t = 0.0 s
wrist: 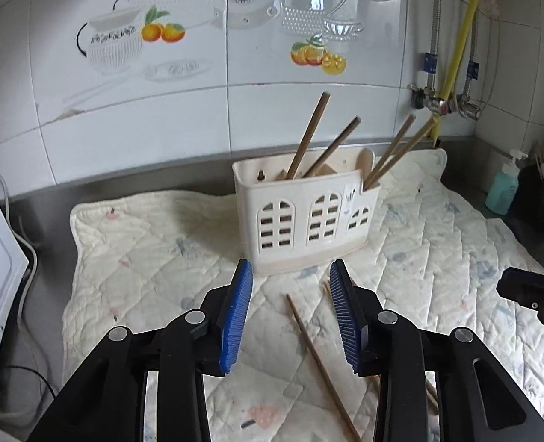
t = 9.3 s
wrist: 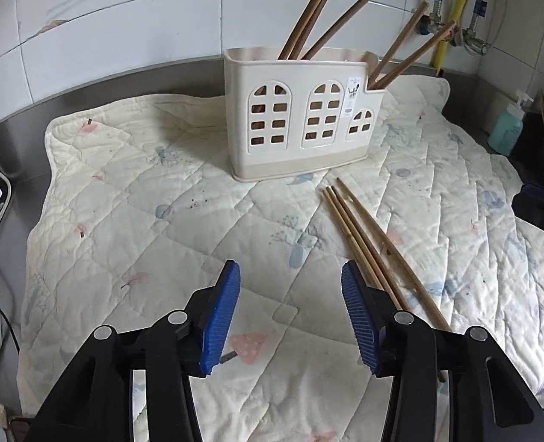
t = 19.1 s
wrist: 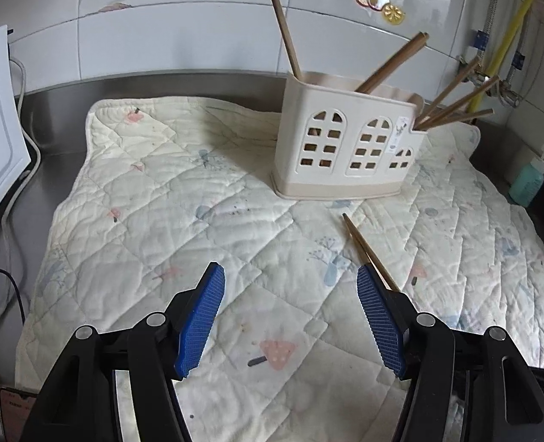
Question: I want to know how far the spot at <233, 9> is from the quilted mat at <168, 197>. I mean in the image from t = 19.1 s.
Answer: About 27.6 cm.

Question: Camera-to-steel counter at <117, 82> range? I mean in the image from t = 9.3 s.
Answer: That's 28.8 cm.

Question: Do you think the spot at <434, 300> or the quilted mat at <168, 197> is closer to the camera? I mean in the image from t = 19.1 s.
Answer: The spot at <434, 300> is closer.

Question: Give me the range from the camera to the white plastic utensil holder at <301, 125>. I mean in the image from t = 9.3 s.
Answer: Roughly 27.1 cm from the viewpoint.

